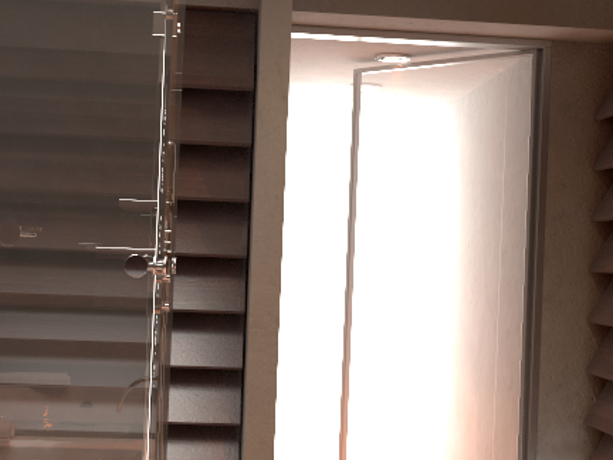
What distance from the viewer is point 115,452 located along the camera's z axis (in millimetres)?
2341

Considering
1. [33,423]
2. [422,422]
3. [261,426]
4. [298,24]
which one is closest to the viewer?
[33,423]

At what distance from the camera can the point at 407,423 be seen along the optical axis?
5.09m

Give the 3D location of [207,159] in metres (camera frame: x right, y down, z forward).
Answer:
(-0.34, -0.24, 4.34)

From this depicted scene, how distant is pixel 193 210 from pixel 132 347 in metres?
2.01

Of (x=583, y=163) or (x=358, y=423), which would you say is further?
(x=358, y=423)

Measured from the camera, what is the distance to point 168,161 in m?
2.41

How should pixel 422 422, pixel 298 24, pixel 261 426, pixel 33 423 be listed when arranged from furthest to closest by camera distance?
pixel 422 422 > pixel 298 24 > pixel 261 426 > pixel 33 423

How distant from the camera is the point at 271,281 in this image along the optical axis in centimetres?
410

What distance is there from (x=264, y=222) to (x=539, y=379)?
4.25ft

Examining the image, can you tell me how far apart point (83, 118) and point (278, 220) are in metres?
1.79

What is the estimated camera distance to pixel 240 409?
443cm

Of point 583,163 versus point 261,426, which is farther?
point 583,163

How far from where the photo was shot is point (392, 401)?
5.16 meters

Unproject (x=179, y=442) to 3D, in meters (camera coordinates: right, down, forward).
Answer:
(-0.43, 0.72, 4.29)

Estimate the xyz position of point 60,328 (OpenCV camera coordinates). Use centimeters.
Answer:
(-46, 18, 234)

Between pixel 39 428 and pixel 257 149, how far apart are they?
191 centimetres

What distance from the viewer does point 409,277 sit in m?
5.13

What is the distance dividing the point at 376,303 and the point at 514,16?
140 centimetres

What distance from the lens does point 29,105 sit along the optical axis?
7.70ft

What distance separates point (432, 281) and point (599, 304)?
71 cm

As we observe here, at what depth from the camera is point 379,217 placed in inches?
207

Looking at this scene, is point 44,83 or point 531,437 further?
point 531,437
